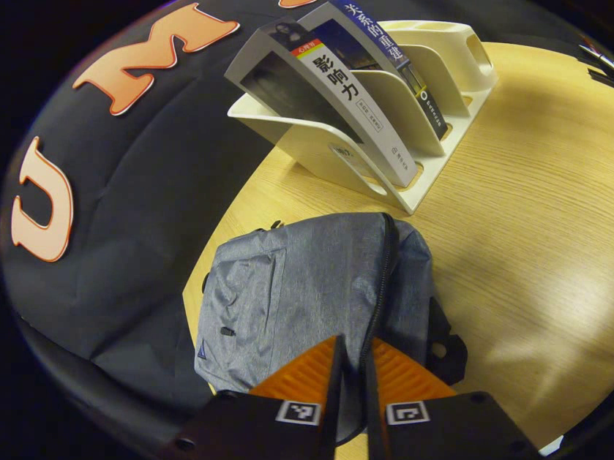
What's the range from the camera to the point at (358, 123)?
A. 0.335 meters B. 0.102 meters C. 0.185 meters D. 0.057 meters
C.
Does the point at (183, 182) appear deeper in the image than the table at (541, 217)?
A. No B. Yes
B.
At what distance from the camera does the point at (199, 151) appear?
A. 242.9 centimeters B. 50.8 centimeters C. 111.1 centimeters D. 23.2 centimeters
B.
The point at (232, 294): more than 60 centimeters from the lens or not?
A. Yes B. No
B.
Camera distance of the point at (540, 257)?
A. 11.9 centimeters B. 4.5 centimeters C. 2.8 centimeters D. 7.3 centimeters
A.
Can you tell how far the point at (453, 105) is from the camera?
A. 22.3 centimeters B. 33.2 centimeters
A.
